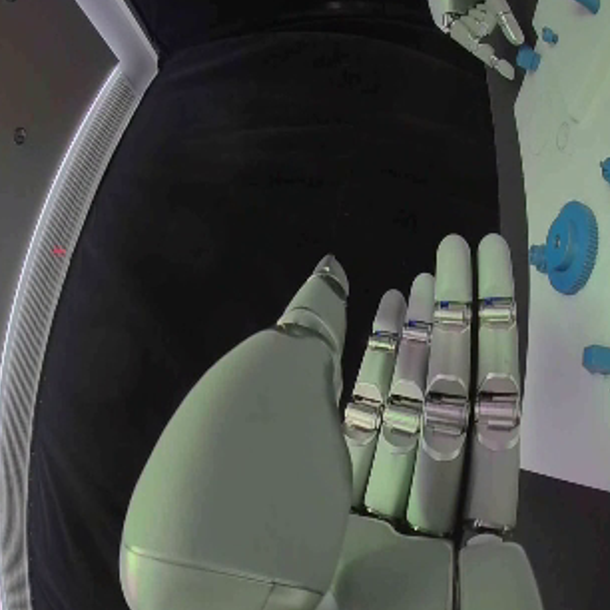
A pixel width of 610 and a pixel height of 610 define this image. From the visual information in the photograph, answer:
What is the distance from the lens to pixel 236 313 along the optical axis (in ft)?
2.256

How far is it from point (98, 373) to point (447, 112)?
4.382ft

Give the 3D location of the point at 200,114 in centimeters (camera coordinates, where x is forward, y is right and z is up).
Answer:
(99.9, -42.8, 64.1)

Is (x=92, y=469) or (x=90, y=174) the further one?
(x=90, y=174)

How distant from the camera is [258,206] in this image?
2.491 feet

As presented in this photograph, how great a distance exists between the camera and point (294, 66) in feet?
2.980

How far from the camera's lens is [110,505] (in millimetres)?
658

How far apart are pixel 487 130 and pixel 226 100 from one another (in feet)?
3.027

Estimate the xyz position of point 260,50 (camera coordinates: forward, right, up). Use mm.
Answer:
(1016, -196, 901)

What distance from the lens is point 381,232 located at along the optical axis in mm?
631

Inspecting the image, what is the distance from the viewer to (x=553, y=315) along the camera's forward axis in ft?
0.616

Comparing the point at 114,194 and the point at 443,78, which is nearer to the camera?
the point at 443,78

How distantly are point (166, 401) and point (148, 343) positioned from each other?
171mm

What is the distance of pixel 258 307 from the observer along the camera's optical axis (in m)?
0.673

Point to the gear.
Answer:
(571,244)

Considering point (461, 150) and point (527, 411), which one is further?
point (461, 150)

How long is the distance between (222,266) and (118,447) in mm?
579

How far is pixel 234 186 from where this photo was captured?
81.2 centimetres
